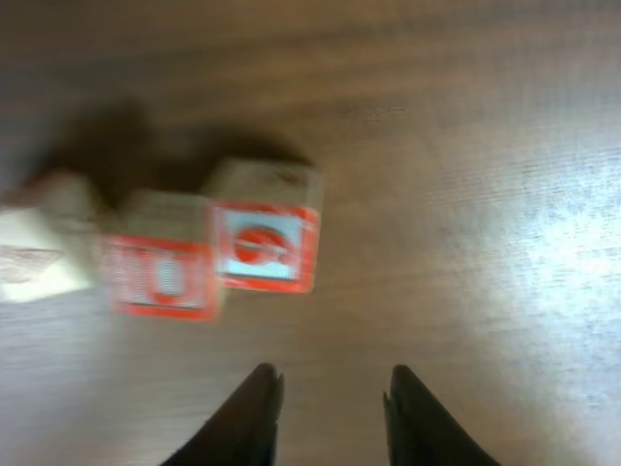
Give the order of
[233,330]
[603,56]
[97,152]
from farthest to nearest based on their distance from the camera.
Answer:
[233,330], [97,152], [603,56]

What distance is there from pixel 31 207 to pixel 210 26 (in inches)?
3.31

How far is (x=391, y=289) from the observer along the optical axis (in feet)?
0.574

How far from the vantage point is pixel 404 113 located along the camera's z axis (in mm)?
141

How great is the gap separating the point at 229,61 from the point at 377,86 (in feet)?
0.161

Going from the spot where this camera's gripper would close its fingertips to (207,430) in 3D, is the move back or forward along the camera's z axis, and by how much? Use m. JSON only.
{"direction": "back", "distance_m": 0.030}

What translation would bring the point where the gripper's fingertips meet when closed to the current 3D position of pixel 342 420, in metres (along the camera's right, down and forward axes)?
(0.012, 0.062, 0.120)

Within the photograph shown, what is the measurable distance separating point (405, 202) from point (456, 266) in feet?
0.117

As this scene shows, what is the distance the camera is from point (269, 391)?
8.4cm

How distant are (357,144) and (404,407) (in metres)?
0.095

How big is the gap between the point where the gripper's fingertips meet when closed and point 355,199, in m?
0.079

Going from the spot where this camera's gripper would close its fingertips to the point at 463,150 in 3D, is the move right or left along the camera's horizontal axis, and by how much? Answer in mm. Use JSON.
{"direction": "right", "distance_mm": 50}

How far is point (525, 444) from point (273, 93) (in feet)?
0.707

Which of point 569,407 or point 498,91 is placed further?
point 569,407

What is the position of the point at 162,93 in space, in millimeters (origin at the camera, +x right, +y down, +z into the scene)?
(-50, -47, 145)

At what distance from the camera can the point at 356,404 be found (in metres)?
0.209

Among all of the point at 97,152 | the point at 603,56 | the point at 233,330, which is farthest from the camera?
the point at 233,330

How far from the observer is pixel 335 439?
22.2 centimetres

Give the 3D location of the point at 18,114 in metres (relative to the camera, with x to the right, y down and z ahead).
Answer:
(-0.104, -0.042, 0.153)

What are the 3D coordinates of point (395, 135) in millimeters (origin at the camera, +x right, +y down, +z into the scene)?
(30, -34, 145)

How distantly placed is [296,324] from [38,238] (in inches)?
4.05

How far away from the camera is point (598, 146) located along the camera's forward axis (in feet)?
0.461

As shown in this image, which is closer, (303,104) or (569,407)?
(303,104)

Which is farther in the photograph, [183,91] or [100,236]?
[100,236]

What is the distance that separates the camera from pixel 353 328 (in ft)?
0.611

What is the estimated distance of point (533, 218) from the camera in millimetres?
154

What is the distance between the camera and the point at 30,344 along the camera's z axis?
0.207m
